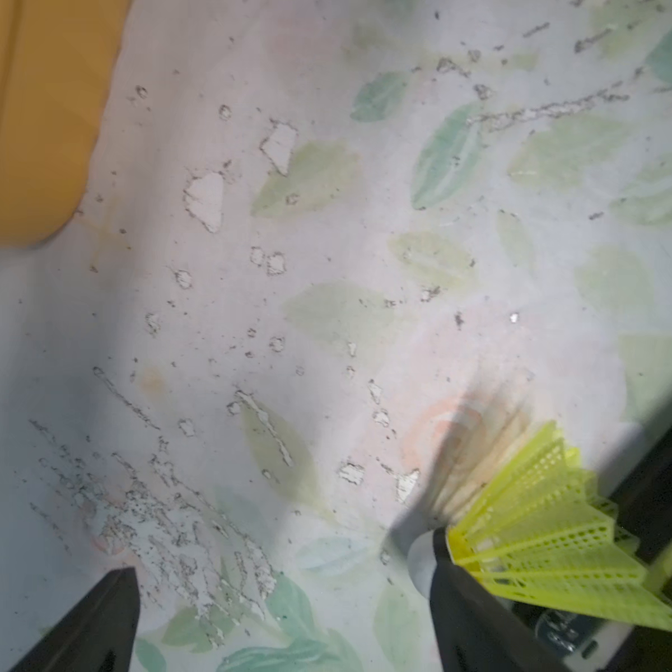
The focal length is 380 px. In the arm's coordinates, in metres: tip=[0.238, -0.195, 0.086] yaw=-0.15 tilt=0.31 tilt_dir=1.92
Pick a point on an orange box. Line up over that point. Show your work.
Orange box: pixel (36, 59)
Where the gripper would land: (309, 441)
Gap right in the image ≈ -0.075 m
Gap up in the image ≈ 0.126 m
Image right, in the arm's axes = (cos(yaw), sin(yaw)) = (cos(-0.15), sin(-0.15)) = (0.989, -0.149)
Image up, in the arm's axes = (-sin(yaw), cos(yaw)) = (0.149, 0.989)
Move = gap right × image right + gap up × image up = -0.075 × (0.989, -0.149) + 0.126 × (0.149, 0.989) = (-0.055, 0.136) m
New position = tip + move = (0.238, -0.195) + (-0.055, 0.136) = (0.183, -0.059) m
Length of the move = √((-0.055)² + 0.136²) = 0.147 m
Lined up already (within 0.02 m)? 0.147 ≥ 0.02, so no
